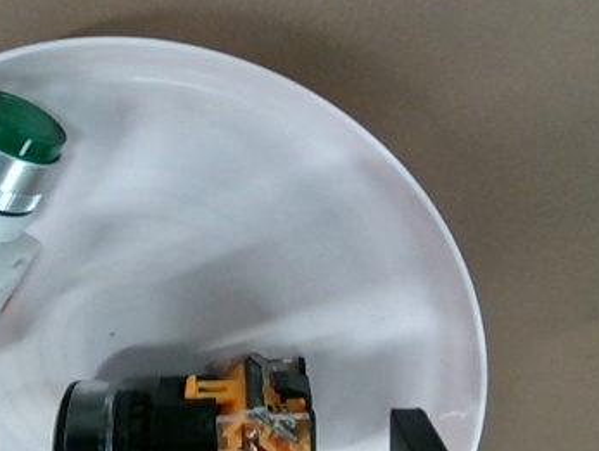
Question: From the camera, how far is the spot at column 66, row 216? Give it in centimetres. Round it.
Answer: 18 cm.

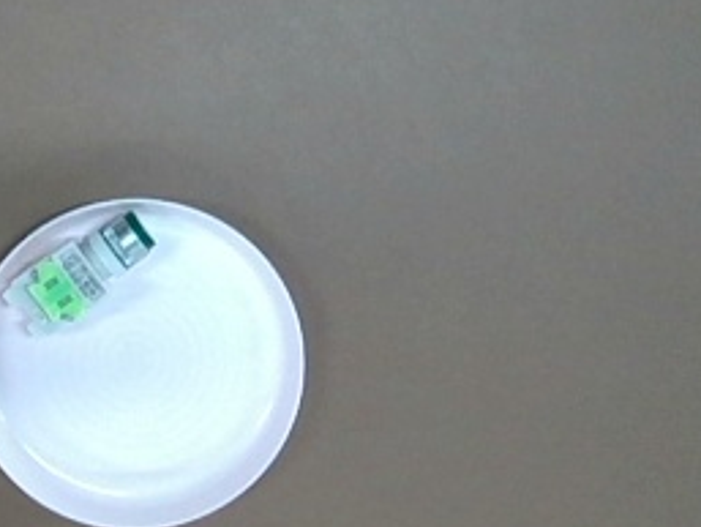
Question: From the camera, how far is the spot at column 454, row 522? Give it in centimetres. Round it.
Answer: 64 cm.

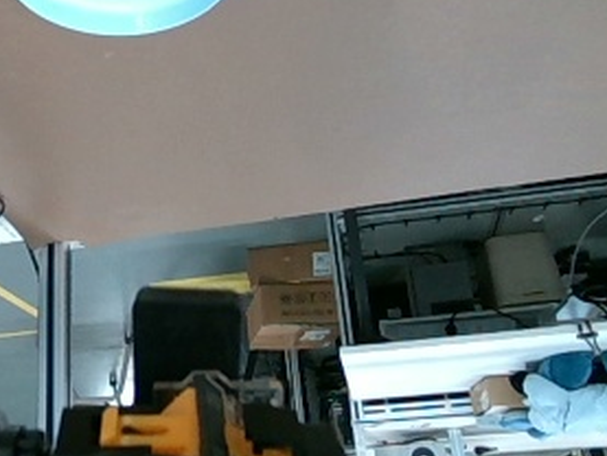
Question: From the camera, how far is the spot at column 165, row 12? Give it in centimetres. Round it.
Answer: 72 cm.

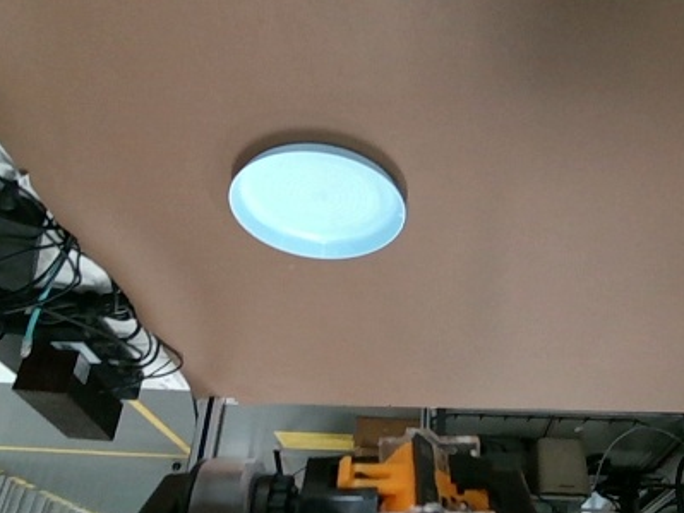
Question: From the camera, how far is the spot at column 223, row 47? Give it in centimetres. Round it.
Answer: 56 cm.

